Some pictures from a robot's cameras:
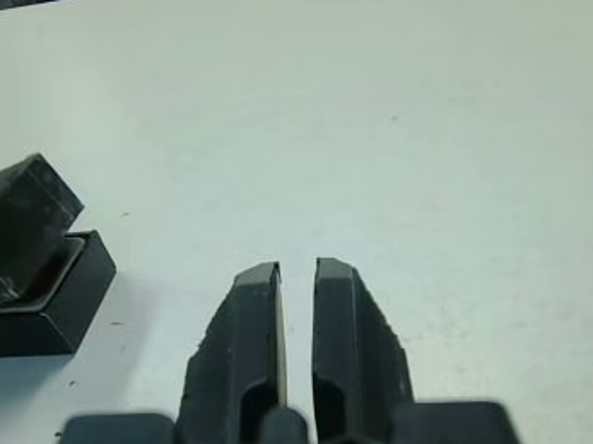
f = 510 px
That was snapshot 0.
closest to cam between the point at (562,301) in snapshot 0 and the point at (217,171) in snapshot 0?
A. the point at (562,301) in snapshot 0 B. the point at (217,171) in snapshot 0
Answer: A
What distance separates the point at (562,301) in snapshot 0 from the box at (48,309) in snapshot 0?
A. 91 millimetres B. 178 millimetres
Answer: B
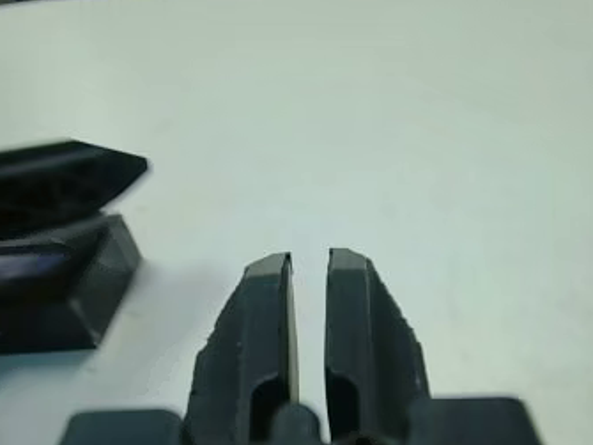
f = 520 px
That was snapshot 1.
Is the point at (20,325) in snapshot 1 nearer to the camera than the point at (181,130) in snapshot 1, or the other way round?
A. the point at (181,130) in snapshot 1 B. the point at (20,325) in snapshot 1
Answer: B
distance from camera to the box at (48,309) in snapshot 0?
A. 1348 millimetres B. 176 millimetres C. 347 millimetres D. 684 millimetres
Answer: B
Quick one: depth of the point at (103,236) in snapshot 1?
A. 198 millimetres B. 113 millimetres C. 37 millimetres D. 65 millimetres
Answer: A
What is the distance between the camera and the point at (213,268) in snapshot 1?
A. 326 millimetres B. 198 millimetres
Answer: B
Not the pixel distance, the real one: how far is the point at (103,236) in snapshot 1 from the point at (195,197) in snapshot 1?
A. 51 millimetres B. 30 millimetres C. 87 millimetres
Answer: A
